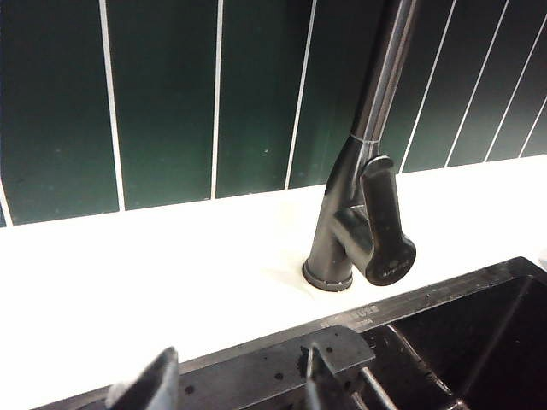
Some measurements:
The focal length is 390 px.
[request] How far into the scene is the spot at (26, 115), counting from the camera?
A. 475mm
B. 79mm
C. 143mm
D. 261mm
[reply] D
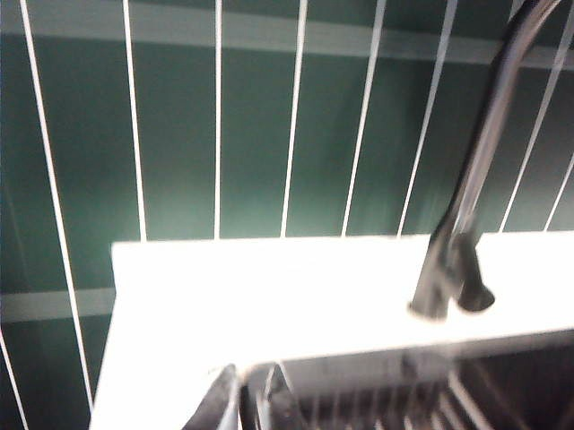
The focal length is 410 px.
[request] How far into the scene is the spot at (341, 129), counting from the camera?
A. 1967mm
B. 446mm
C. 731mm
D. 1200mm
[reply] B
